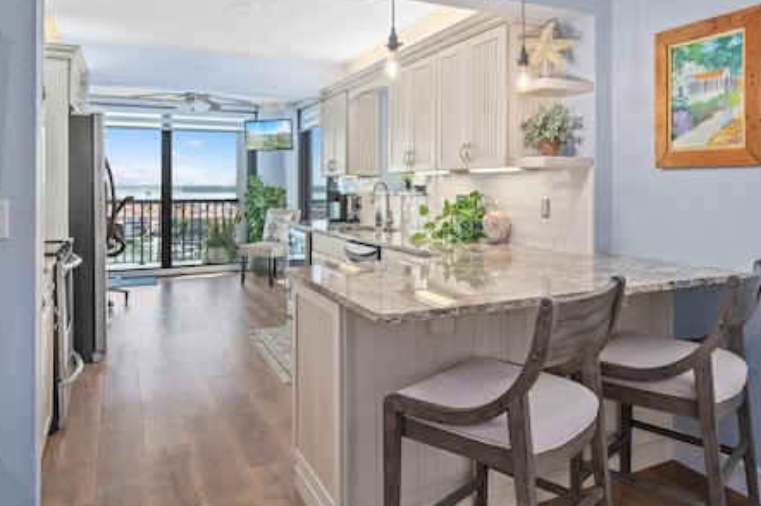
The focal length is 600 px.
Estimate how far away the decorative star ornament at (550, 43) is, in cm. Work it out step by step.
Opposite edges: (555, 20), (555, 72)
Actual size ~ 26.7 cm
Apparent size = 72 - 20 = 52 px
Distance = focal length * actual size / apparent size = 600 * 26.7 / 52 = 308.1 cm
